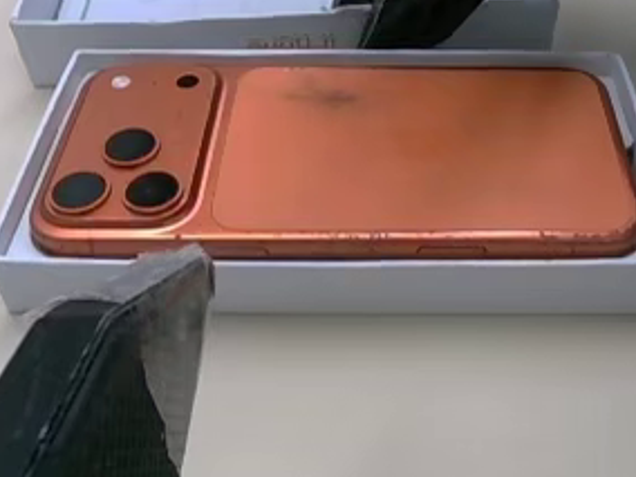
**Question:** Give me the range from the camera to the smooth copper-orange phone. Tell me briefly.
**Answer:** The smooth copper-orange phone sits 0.239 m from the camera.

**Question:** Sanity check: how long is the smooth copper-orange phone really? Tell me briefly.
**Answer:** The physical length of the smooth copper-orange phone comes to roughly 0.157 m.

